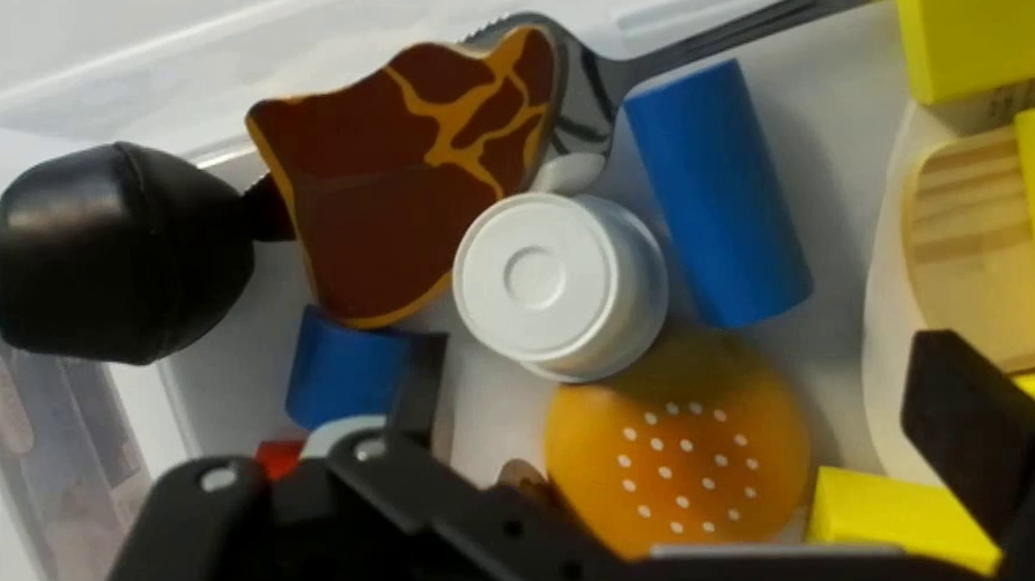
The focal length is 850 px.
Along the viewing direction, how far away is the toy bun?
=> 0.217 meters
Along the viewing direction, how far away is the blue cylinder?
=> 0.199 meters
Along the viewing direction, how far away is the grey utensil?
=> 0.211 meters
